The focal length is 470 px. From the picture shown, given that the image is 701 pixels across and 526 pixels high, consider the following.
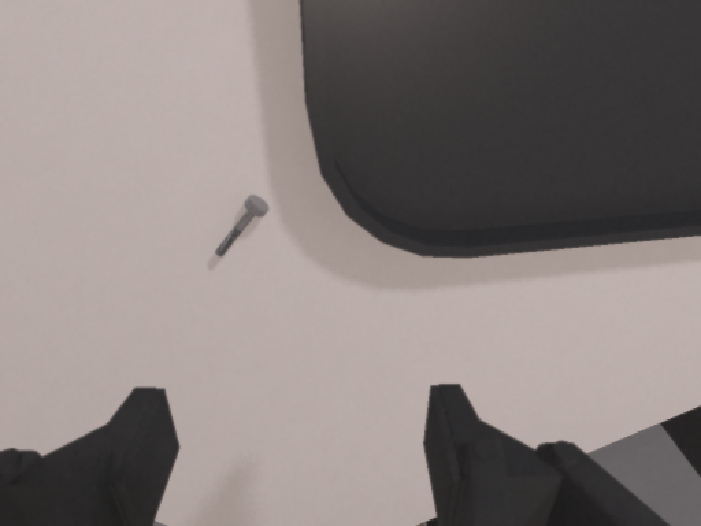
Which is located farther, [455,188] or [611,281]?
[611,281]

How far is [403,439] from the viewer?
24.7cm

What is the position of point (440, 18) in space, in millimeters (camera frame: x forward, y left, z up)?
(119, -23, 62)

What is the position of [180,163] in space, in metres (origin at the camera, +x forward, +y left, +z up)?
(0.135, 0.049, 0.028)

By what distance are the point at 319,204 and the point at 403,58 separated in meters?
0.05

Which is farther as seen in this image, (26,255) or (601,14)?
(26,255)

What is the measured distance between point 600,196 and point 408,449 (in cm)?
16.4

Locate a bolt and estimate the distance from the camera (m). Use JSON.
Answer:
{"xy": [253, 208], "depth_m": 0.140}

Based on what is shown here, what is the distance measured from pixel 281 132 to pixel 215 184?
2.6cm

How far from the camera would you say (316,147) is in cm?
12.4

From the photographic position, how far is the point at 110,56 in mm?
115

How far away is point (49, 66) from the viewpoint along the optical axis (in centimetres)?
11.4

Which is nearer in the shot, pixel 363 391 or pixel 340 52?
pixel 340 52

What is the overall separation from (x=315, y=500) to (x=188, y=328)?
0.514ft

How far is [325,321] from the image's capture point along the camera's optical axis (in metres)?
0.18

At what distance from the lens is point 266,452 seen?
23.4 centimetres

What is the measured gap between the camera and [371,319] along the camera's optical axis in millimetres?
187

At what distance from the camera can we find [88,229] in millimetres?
143
